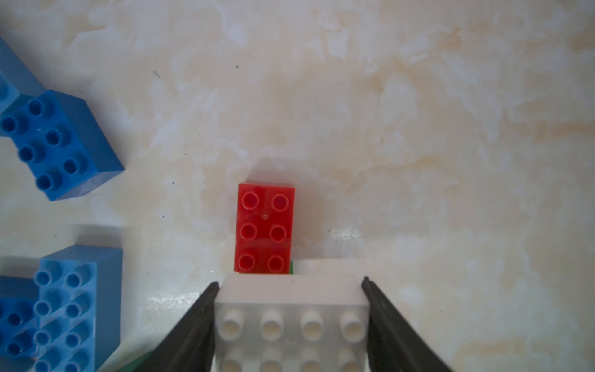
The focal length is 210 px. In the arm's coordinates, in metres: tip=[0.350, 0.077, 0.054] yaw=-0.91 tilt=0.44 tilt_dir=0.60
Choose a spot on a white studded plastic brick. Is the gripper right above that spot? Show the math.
White studded plastic brick: pixel (290, 309)
Spot straight below the gripper: (292, 298)
Error right in the image ~ -0.001 m
Error up in the image ~ 0.007 m (measured in the arm's xy plane; from this camera angle, the point appears below the landing spot)
Image right, in the arm's axes = (cos(yaw), sin(yaw)) = (cos(-0.91), sin(-0.91)) = (0.614, -0.790)
Image up, in the arm's axes = (-sin(yaw), cos(yaw)) = (0.790, 0.614)
Move = error right * image right + error up * image up = -0.001 * (0.614, -0.790) + 0.007 * (0.790, 0.614) = (0.005, 0.005) m
Target = tip + move = (0.350, 0.077) + (0.005, 0.005) = (0.355, 0.082) m
Length of the move = sqrt(0.005**2 + 0.005**2) = 0.007 m
Lined up (within 0.02 m)? 0.007 < 0.02, so yes
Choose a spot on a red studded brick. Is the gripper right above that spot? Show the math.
Red studded brick: pixel (266, 229)
Spot straight below the gripper: (292, 298)
Error right in the image ~ -0.014 m
Error up in the image ~ 0.024 m
Image right, in the arm's axes = (cos(yaw), sin(yaw)) = (cos(-0.91), sin(-0.91)) = (0.614, -0.790)
Image up, in the arm's axes = (-sin(yaw), cos(yaw)) = (0.790, 0.614)
Move = error right * image right + error up * image up = -0.014 * (0.614, -0.790) + 0.024 * (0.790, 0.614) = (0.010, 0.026) m
Target = tip + move = (0.350, 0.077) + (0.010, 0.026) = (0.360, 0.103) m
Length of the move = sqrt(0.010**2 + 0.026**2) = 0.028 m
Lined up (within 0.02 m)? 0.028 >= 0.02, so no
